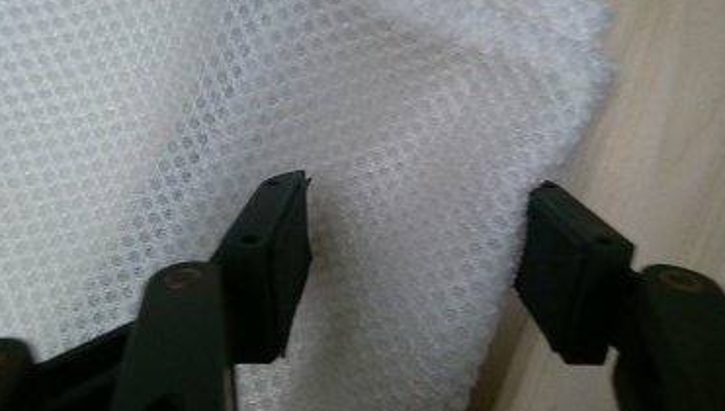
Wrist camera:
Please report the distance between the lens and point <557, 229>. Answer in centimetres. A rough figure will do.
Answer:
Looks like 8 cm.
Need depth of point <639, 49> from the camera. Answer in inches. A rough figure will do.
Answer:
Maybe 5 in.
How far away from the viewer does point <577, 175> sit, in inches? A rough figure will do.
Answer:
4 in from the camera.
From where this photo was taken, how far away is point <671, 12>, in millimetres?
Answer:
It's about 115 mm away.
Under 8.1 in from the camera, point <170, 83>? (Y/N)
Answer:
Y.
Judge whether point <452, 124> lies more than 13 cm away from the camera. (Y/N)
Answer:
N.
